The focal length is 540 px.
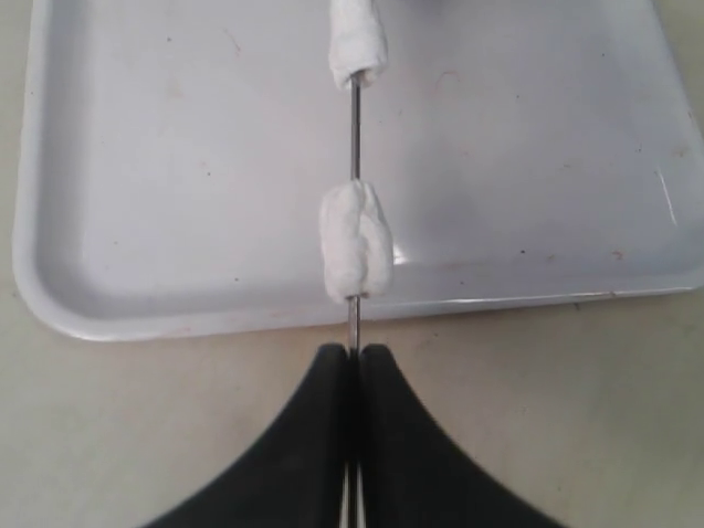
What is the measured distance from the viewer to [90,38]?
0.654 ft

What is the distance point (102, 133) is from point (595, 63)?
203 mm

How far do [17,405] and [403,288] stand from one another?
0.410 feet

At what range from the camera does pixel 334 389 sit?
9.5 cm

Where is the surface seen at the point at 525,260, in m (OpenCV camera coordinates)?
(0.065, -0.002, 0.204)

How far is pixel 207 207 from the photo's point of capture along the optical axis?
0.19 m

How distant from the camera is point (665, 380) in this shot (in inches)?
7.96

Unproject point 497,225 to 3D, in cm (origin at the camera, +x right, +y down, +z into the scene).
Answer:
(5.5, -1.5, 20.6)

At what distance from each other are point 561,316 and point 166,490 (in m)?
0.15

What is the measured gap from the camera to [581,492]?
186 mm

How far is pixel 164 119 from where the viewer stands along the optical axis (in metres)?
0.20

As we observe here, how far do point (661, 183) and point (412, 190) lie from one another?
10.4 centimetres

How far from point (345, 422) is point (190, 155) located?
13.2cm

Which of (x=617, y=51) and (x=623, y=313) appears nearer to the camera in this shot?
(x=623, y=313)

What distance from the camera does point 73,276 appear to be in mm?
174

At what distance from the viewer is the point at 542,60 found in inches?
9.13

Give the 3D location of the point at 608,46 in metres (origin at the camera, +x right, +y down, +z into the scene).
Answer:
(0.113, -0.096, 0.239)

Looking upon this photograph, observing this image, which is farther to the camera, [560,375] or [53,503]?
[560,375]

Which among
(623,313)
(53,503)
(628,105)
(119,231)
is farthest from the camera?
(628,105)

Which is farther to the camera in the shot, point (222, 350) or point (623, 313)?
point (623, 313)

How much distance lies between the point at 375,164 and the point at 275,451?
14.5 cm

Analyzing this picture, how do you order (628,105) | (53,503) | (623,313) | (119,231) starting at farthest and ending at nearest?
(628,105) > (623,313) > (119,231) > (53,503)

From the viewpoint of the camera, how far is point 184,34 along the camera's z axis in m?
0.21
